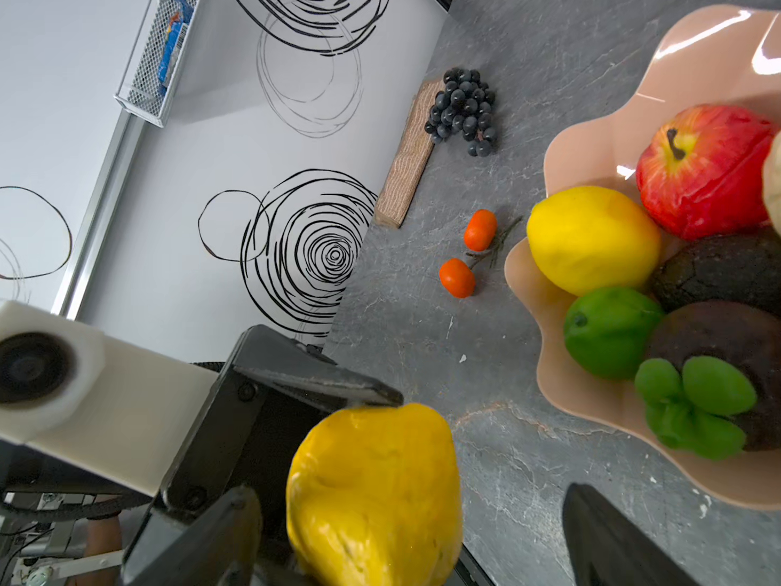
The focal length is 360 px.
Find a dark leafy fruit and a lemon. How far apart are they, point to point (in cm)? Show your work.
Dark leafy fruit: at (734, 369), depth: about 13.5 cm
Lemon: at (374, 508), depth: about 8.8 cm
Difference in the image plane: about 13.3 cm
Depth difference = 13.5 - 8.8 = 4.7 cm
Distance = sqrt(difference in the image plane^2 + depth difference^2) = sqrt(13.3^2 + 4.7^2) = 14.1 cm
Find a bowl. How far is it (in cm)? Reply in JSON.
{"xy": [712, 53], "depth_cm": 22.0}
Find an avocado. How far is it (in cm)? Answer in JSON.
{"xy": [745, 272], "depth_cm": 16.8}
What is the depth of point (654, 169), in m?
0.208
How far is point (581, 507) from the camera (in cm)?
8.5
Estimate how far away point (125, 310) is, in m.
0.591
